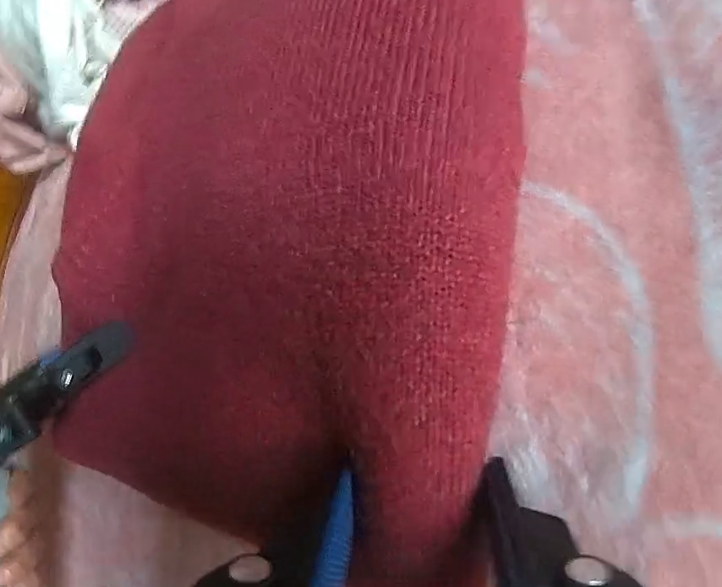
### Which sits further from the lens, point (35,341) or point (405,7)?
Point (35,341)

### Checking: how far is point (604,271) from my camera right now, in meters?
0.120 metres

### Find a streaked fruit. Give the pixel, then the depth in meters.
Not found

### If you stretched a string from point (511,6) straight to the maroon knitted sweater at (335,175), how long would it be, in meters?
0.069 metres

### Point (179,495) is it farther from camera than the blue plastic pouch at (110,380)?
Not in view

